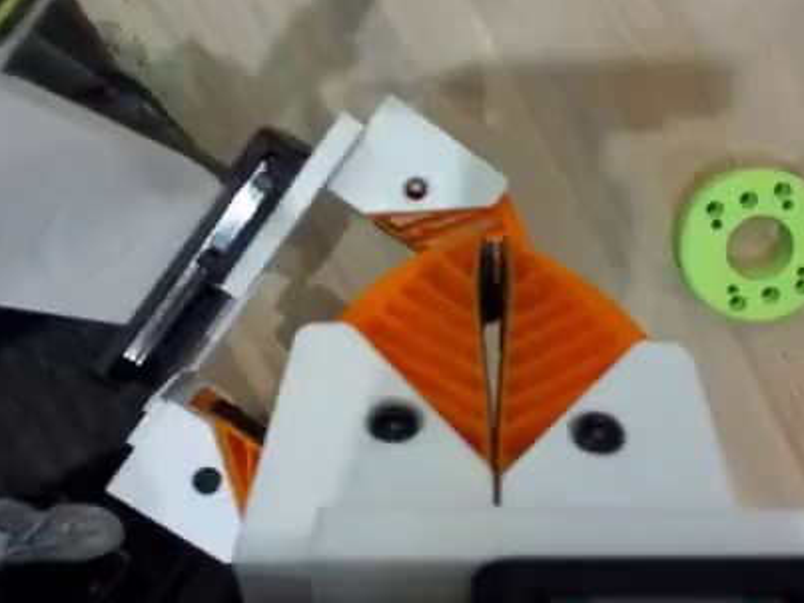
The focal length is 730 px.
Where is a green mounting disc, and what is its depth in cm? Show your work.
Position in the image: (757, 284)
Opposite edges: (756, 168), (756, 320)
Span in the image = 320 - 168 = 152 px
Physical span ≈ 8.8 cm
Distance from the camera = focal length * physical span / span in the image = 730 * 8.8 / 152 = 42.3 cm
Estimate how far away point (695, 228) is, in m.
0.412
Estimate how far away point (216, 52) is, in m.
0.419
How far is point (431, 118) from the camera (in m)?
0.423
